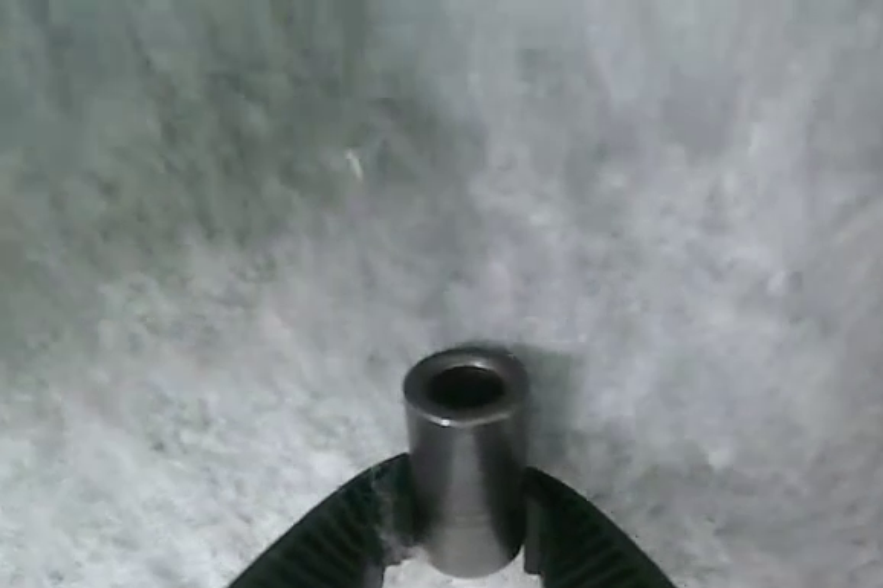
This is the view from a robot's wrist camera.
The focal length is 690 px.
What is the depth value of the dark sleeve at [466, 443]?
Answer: around 9.6 centimeters
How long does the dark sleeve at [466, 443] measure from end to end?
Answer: around 3.9 centimeters
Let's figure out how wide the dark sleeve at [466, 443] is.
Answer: around 1.8 centimeters
